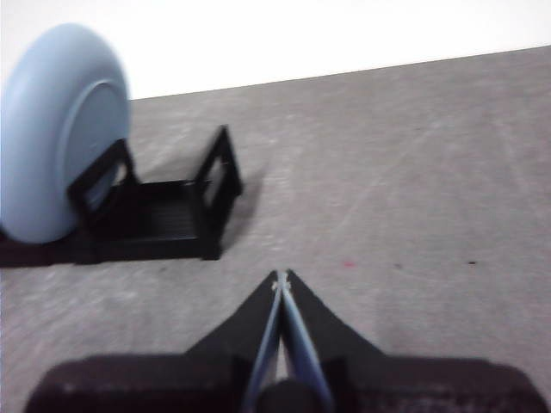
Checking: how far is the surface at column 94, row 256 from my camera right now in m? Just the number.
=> 0.353
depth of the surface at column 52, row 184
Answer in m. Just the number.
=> 0.297
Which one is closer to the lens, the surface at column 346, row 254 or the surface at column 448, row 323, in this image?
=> surface at column 448, row 323
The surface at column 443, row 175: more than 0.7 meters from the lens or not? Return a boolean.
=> false
